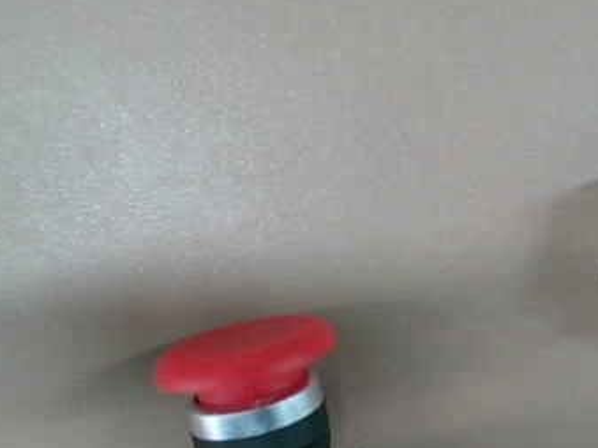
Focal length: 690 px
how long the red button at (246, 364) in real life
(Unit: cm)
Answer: 3.6 cm
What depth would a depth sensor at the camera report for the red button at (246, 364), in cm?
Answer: 13.7 cm
